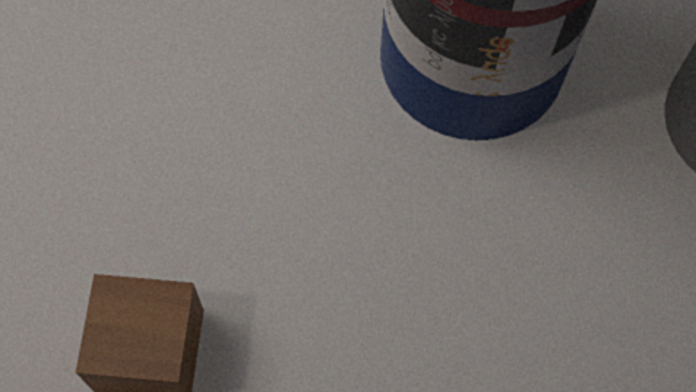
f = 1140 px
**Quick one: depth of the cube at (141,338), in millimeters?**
About 382 mm.

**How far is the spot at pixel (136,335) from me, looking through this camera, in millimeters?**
383 mm, roughly.

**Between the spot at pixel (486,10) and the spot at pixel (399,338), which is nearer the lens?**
The spot at pixel (486,10) is closer.

